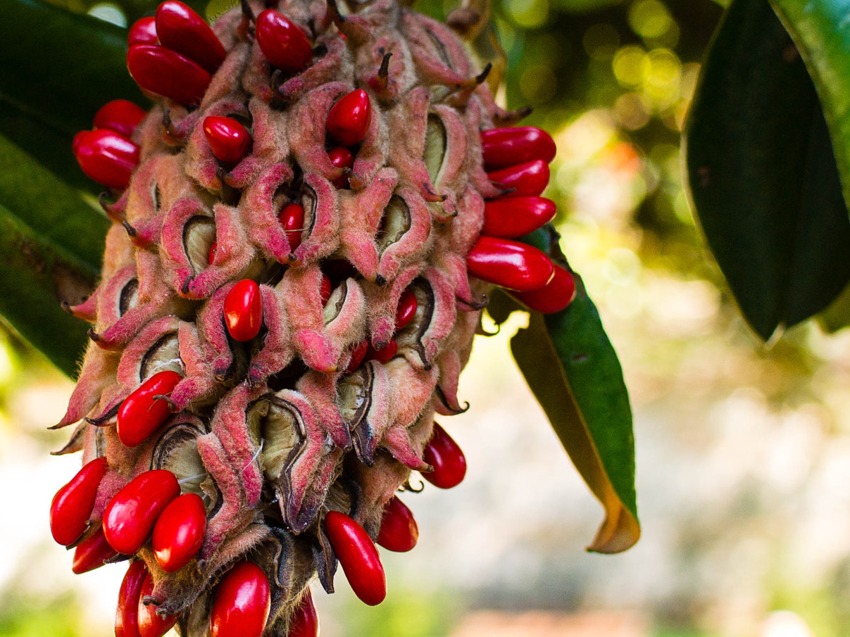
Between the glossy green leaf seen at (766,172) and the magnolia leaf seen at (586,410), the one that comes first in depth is the magnolia leaf.
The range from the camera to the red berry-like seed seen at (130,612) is 0.156 m.
